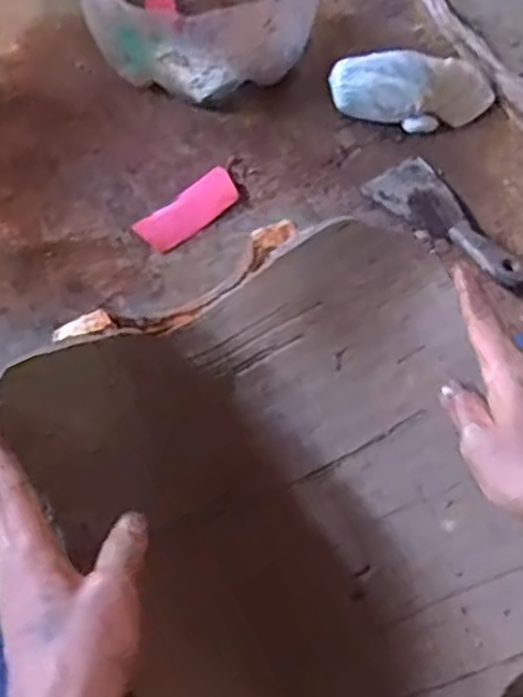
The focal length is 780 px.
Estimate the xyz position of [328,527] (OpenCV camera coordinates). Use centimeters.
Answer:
(4.7, 12.8, 55.2)

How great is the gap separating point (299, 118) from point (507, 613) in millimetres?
542

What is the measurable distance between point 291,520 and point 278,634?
77mm

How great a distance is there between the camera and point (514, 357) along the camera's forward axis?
1.460 feet

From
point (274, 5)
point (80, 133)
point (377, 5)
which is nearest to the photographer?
point (274, 5)

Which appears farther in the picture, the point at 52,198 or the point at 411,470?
the point at 52,198

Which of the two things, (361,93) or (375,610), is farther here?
(361,93)

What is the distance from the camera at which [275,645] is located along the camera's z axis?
20.29 inches

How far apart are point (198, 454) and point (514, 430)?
22.4 centimetres

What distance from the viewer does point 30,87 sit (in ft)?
2.726

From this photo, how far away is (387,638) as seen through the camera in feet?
1.674

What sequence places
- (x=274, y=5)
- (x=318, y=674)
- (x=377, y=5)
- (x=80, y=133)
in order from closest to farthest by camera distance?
(x=318, y=674) → (x=274, y=5) → (x=80, y=133) → (x=377, y=5)

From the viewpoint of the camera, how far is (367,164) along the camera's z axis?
31.06 inches

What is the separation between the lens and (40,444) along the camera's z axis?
51.6 centimetres

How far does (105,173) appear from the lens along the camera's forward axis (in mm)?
783

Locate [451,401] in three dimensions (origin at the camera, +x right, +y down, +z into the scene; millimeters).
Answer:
(118, 33, 482)

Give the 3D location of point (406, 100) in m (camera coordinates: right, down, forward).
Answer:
(0.142, -0.242, 0.770)

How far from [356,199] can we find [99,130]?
10.86 inches

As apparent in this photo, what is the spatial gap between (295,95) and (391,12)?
179mm

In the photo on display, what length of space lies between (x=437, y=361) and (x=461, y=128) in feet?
1.254

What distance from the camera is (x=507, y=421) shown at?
423mm

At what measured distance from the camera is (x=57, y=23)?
877 mm
